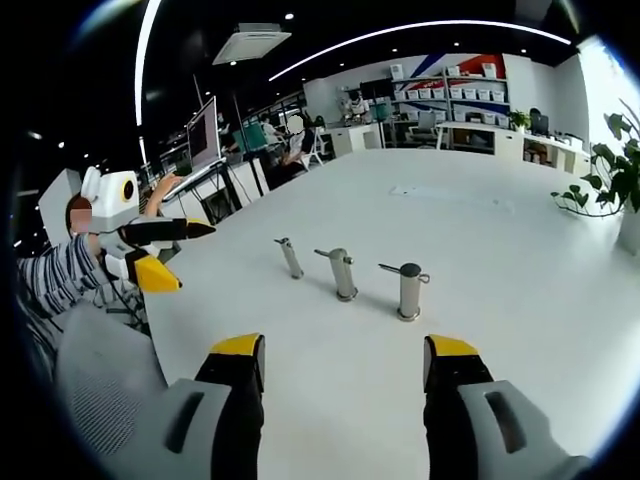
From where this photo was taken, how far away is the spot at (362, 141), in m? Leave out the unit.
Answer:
3.48
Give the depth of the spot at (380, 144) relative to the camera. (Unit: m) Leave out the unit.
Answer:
3.75
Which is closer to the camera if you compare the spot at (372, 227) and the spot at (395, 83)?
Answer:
spot at (372, 227)
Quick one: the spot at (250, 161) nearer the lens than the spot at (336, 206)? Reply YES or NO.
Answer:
NO.
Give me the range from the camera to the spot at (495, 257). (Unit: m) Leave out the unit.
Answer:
0.24
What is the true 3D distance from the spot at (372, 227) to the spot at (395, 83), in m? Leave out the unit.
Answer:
5.69
